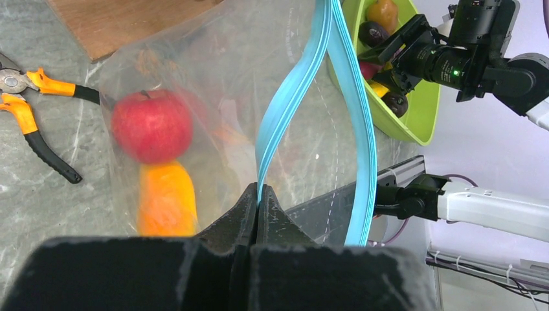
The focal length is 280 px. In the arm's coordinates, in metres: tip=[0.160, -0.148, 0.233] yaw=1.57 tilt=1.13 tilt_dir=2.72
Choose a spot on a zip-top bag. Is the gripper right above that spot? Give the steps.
Zip-top bag: at (227, 78)
Going straight down, the gripper lands at: (148, 184)
Gap right in the image ≈ 0.109 m
Gap up in the image ≈ 0.149 m
Image right, in the arm's axes = (cos(yaw), sin(yaw)) = (cos(1.57), sin(1.57)) = (0.001, 1.000)
Image up, in the arm's axes = (-sin(yaw), cos(yaw)) = (-1.000, 0.001)
Move = gap right * image right + gap up * image up = 0.109 * (0.001, 1.000) + 0.149 * (-1.000, 0.001) = (-0.149, 0.109) m
Target = tip + move = (0.160, -0.148) + (-0.149, 0.109) = (0.011, -0.039) m
Length of the move = sqrt((-0.149)^2 + 0.109^2) = 0.185 m
Lined up (within 0.02 m)? 0.185 >= 0.02, so no
